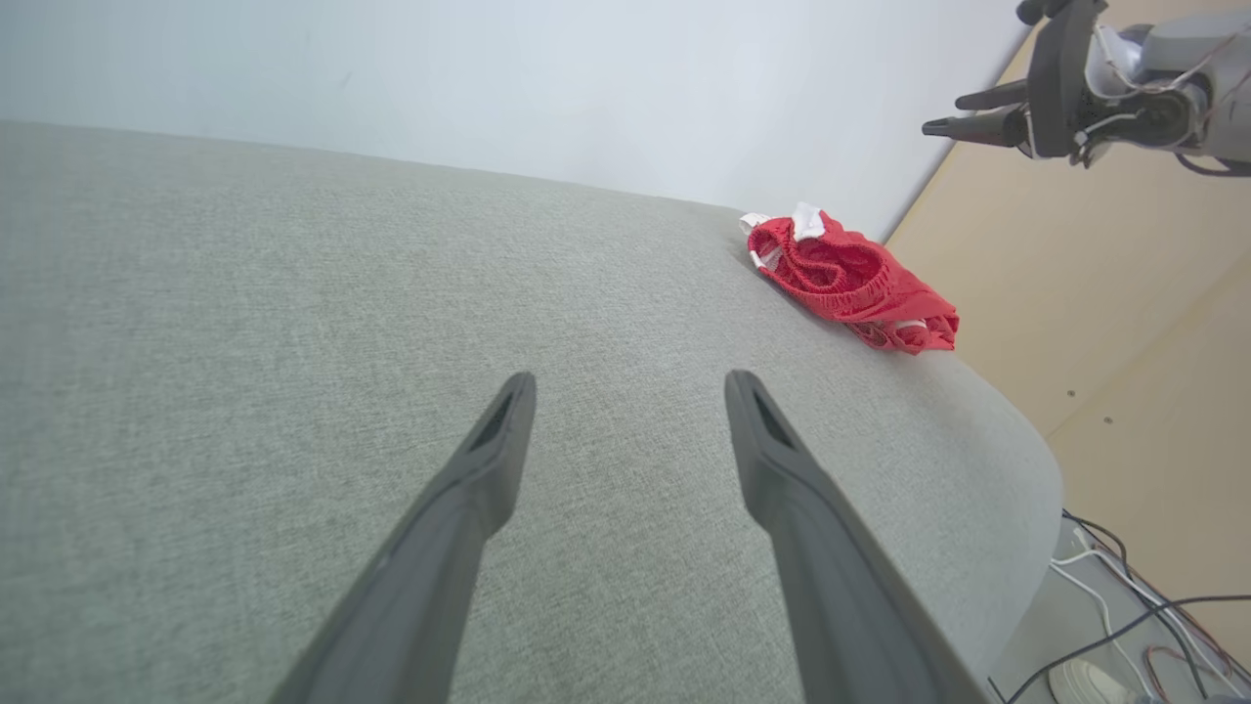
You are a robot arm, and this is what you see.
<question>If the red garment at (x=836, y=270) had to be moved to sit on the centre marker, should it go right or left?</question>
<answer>left</answer>
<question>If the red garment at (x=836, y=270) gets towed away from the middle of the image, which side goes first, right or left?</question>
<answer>right</answer>
